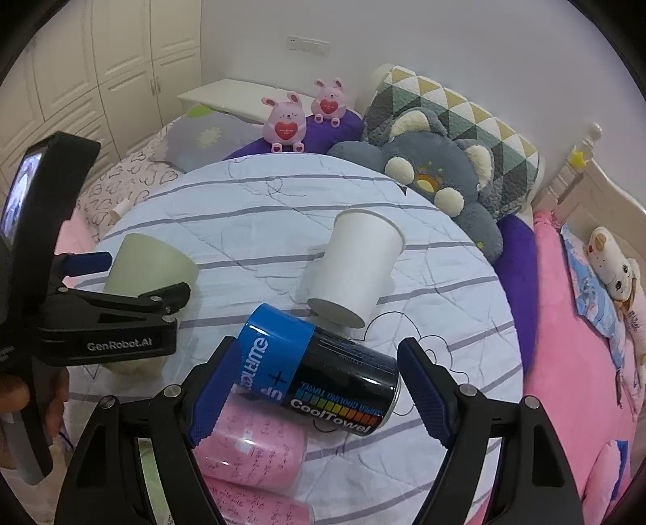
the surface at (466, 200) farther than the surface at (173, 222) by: 38.6 cm
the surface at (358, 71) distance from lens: 82.2 cm
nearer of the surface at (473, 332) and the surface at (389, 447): the surface at (389, 447)
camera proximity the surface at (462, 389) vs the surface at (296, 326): the surface at (462, 389)
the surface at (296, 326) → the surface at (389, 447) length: 13.4 cm
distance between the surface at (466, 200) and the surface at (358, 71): 75.9 cm
